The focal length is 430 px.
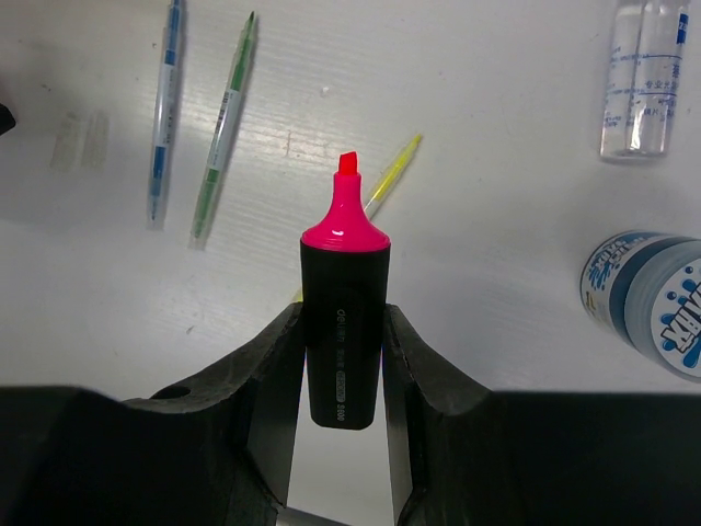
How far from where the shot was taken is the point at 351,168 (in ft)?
0.406

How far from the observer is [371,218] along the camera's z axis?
264 mm

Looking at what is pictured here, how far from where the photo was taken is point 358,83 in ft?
0.826

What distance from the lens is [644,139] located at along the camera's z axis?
0.215m

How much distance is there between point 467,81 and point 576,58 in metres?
0.062

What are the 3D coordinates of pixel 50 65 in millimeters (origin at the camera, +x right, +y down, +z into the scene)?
(-193, -121, 265)

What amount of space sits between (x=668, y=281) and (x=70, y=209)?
34.1 cm

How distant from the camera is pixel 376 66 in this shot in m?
0.249

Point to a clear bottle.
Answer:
[640, 78]

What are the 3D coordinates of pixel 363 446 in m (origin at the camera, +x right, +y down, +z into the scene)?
(0.002, 0.126, 0.289)

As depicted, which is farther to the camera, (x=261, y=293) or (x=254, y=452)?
(x=261, y=293)

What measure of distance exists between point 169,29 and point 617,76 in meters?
0.254

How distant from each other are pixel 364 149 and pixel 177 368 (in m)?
0.192

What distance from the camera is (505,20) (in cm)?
24.0

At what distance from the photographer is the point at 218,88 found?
0.259 meters

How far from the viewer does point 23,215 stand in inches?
11.14

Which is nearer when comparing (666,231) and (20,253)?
(666,231)

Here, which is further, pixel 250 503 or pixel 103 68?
pixel 103 68
